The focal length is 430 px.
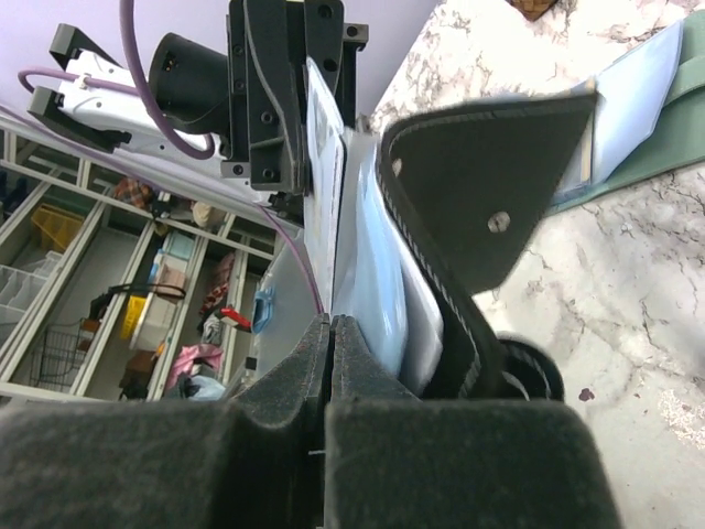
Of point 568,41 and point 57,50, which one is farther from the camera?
point 57,50

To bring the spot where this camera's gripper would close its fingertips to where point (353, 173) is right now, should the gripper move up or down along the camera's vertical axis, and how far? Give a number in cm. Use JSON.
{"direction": "up", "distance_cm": 4.9}

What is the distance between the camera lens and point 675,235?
0.237 metres

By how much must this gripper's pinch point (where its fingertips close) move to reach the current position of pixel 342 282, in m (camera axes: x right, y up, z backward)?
(0.001, 0.014, -0.013)

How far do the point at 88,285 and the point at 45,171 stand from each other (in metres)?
0.752

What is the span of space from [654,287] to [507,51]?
1.049 feet

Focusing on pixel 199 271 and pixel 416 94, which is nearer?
pixel 416 94

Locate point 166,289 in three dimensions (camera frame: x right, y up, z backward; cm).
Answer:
(-106.7, -12.2, -242.5)

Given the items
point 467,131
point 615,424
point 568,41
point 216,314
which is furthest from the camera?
point 216,314

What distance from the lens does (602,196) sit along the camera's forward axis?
0.947 feet

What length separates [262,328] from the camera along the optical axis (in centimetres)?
100.4

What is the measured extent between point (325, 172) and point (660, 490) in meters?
0.218

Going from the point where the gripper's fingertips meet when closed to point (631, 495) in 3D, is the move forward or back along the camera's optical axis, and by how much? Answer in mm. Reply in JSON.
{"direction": "forward", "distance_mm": 67}

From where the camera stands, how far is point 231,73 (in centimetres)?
23.6

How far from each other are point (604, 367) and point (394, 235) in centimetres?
20.4

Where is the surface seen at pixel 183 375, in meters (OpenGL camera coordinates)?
(-0.875, -0.545, -2.178)

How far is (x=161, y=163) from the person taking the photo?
870 millimetres

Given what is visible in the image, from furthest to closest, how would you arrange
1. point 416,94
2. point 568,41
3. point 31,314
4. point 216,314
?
point 216,314 → point 31,314 → point 416,94 → point 568,41

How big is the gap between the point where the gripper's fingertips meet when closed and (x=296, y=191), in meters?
0.059

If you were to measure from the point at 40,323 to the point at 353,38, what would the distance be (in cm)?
239.4

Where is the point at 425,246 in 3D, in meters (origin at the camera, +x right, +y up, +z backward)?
(0.017, 0.005, -0.106)

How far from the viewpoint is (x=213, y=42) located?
73.3cm

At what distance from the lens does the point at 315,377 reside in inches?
3.57

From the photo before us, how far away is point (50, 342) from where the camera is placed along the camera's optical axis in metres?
2.115

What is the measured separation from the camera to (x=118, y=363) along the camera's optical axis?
2.241 metres

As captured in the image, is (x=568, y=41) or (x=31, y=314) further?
(x=31, y=314)
